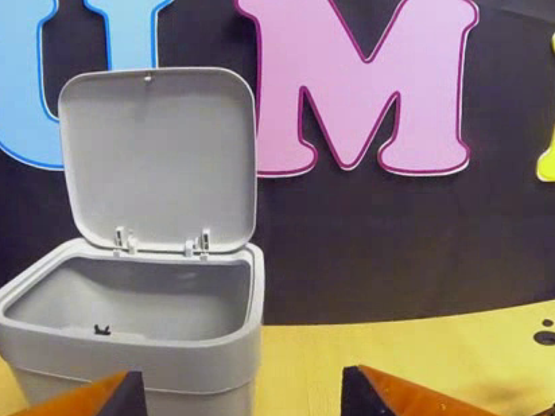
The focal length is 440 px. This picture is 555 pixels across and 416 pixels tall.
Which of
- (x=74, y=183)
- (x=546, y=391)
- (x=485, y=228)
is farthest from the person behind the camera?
(x=485, y=228)

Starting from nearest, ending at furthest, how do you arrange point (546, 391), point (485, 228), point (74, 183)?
point (74, 183)
point (546, 391)
point (485, 228)

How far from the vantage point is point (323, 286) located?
717mm

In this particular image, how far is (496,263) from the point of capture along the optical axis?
72.0cm

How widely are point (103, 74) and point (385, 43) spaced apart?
15.36 inches

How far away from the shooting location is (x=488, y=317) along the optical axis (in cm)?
75.3

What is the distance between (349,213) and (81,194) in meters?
0.401

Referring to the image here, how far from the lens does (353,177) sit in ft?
2.088

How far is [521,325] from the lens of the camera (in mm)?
712

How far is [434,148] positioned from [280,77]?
0.853ft

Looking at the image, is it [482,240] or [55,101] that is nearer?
[55,101]

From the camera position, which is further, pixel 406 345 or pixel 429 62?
pixel 406 345

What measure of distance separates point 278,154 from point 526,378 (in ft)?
1.880

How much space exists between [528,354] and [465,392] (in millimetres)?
170

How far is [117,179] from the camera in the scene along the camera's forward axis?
40.9 centimetres

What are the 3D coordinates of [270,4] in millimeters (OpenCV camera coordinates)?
(-6, -311, 523)

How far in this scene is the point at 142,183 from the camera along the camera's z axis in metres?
0.413

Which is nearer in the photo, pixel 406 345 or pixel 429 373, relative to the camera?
pixel 429 373

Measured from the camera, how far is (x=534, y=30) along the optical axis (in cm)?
54.8

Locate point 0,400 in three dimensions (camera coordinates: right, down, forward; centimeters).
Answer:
(-38.9, 33.2, 47.2)

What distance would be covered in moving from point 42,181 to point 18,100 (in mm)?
150

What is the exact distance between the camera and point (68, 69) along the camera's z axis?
53.7 centimetres

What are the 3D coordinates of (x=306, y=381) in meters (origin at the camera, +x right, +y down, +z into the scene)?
(0.048, 0.299, 0.603)
